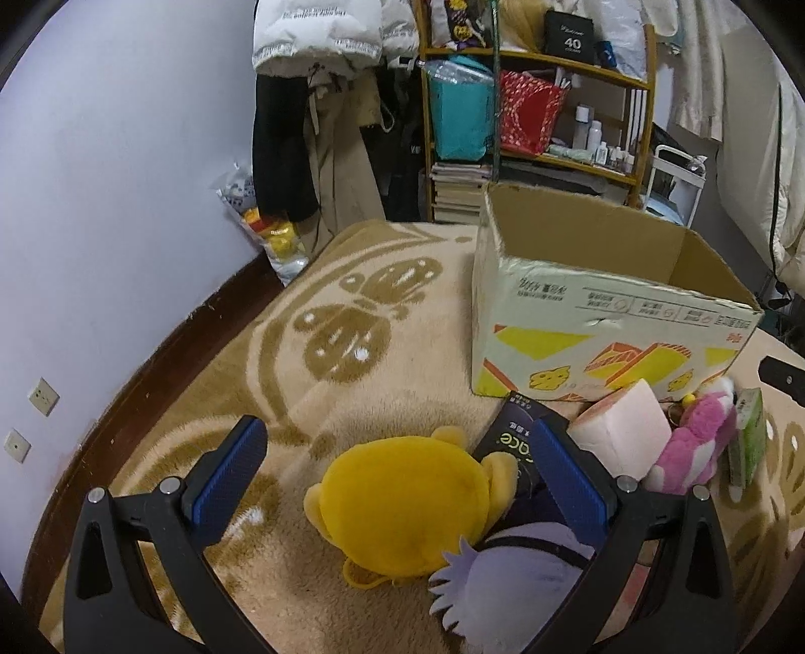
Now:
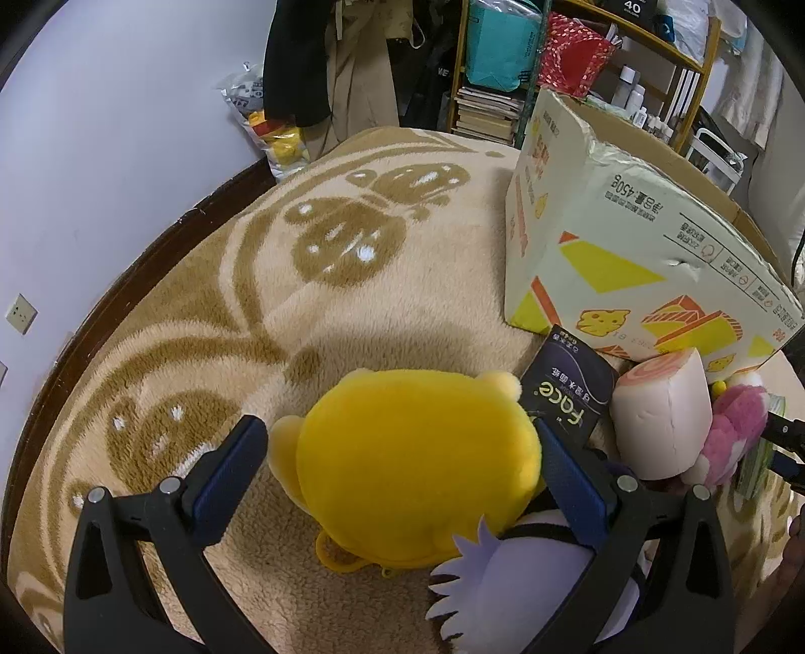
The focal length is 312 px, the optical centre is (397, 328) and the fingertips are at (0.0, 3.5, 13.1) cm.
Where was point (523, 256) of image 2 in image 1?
[478, 340]
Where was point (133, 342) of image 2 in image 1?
[179, 433]
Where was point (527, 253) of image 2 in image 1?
[479, 339]
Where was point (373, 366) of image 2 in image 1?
[373, 439]
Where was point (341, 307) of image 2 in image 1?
[347, 398]
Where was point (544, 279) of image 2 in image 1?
[491, 359]
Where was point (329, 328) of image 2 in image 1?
[339, 415]
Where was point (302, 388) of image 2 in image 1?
[324, 461]
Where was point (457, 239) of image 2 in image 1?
[432, 330]
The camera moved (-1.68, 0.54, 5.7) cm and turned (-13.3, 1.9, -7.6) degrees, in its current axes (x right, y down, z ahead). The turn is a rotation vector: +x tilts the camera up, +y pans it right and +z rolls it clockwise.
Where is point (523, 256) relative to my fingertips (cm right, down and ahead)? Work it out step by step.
In image 1: (478, 340)
Lens distortion: too large to triangulate
Depth: about 15.2 cm
Right of the camera: about 6.6 cm
Down from the camera: about -3.8 cm
Offset = (right, down, depth) - fingertips = (6.6, -3.8, 15.2) - (0.0, 3.5, 13.1) = (6.6, -7.3, 2.1) cm
Between the fingers? no
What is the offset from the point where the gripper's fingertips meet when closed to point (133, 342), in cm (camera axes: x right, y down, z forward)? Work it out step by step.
In image 1: (179, 433)
Lens distortion: too large to triangulate
Depth: about 16.5 cm
Right of the camera: about -19.3 cm
Down from the camera: about 1.0 cm
Offset = (right, down, depth) - fingertips = (-19.3, 1.0, 16.5) - (0.0, 3.5, 13.1) = (-19.3, -2.5, 3.4) cm
Between the fingers? no
